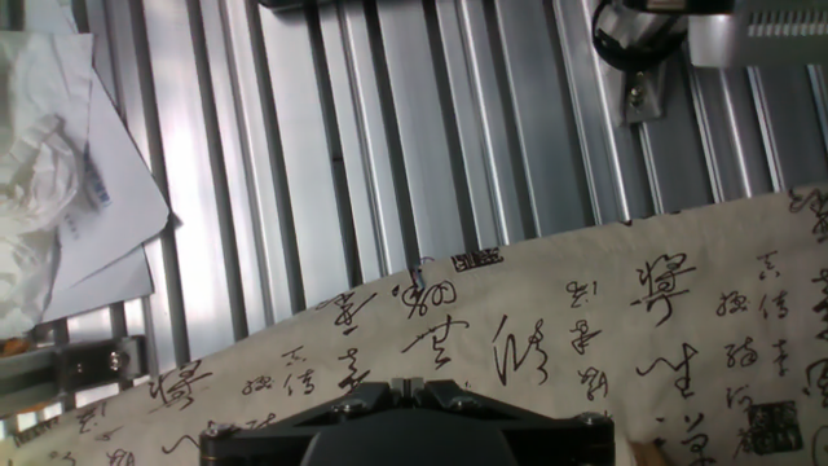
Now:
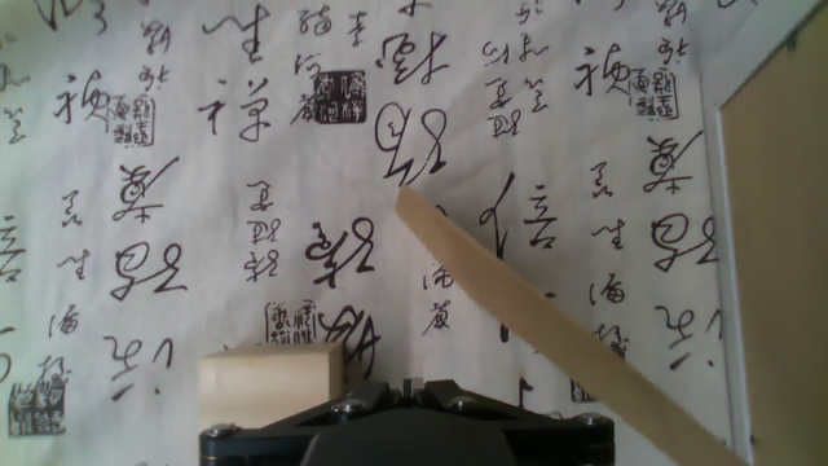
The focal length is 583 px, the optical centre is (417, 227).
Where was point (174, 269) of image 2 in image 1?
out of view
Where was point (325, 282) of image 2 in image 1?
out of view
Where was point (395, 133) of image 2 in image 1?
out of view
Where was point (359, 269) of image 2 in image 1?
out of view
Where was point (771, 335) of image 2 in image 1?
out of view
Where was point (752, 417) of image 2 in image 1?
out of view
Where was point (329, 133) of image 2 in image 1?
out of view
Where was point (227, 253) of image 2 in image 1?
out of view
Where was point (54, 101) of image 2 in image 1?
out of view
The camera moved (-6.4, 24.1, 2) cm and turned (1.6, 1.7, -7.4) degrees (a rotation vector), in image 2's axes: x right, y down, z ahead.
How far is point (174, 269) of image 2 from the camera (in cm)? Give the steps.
In image 1: out of view, so can't triangulate
Depth ≈ 32.1 cm
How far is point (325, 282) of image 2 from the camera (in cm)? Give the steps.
In image 1: out of view, so can't triangulate
Depth ≈ 32.1 cm
